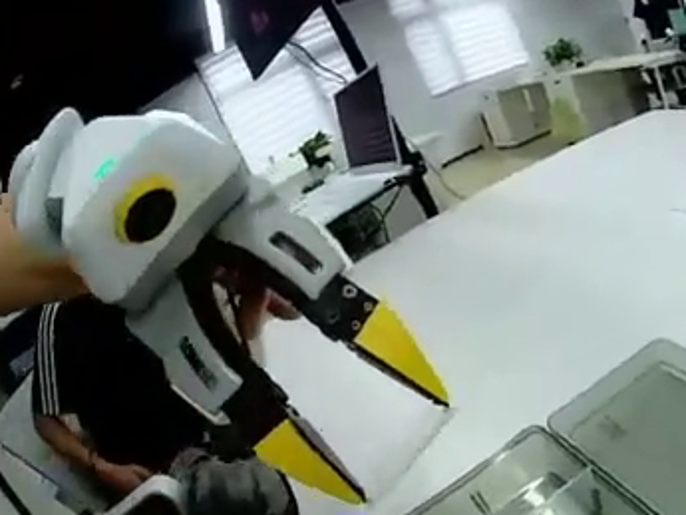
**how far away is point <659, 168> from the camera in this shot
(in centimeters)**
56.3cm

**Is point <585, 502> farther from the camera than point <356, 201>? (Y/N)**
N

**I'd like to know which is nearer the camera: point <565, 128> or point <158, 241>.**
point <158, 241>

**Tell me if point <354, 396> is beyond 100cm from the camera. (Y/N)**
N

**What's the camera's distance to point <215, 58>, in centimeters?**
398.5cm

